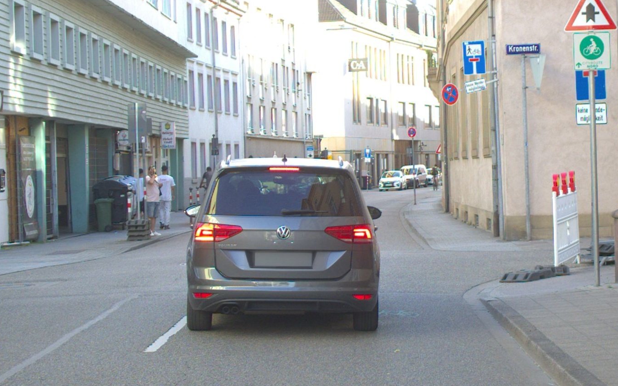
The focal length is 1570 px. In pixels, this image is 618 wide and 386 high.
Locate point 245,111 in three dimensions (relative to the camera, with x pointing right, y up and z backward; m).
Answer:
(-3.16, 4.04, -77.59)

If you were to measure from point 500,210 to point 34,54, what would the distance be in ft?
35.6

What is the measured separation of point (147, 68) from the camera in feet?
169

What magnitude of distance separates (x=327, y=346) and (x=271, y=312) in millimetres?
571

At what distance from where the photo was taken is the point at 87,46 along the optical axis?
40.8 metres

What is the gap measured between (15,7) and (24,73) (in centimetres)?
150

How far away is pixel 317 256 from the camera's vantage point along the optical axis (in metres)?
13.7

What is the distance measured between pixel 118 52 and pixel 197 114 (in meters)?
18.7

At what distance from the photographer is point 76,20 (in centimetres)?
3953

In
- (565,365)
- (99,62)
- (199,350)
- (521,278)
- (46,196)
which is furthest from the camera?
(99,62)

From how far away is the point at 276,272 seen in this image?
13.7 m

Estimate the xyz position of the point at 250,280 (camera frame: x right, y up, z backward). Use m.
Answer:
(-0.50, -0.76, -13.64)

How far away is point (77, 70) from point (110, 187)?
5.75 m

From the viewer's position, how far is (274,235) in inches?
537

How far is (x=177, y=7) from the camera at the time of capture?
62349mm

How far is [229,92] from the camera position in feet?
242

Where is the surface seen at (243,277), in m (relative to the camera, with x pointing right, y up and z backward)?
(-0.57, -0.73, -13.64)

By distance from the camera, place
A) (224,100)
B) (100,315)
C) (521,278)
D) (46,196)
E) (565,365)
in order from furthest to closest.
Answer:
1. (224,100)
2. (46,196)
3. (521,278)
4. (100,315)
5. (565,365)

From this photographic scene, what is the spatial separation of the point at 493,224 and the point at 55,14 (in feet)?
37.4

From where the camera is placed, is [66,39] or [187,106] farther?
[187,106]

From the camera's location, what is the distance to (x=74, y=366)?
12.2m

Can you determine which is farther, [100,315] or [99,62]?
[99,62]

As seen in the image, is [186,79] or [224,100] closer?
[186,79]
